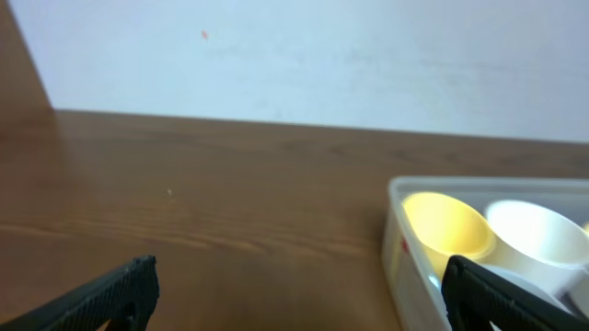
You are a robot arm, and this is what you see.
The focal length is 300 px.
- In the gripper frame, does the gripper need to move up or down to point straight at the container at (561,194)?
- Down
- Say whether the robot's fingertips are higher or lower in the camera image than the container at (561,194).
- Lower
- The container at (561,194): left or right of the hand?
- Right
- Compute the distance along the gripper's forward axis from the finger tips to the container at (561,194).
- 187 mm
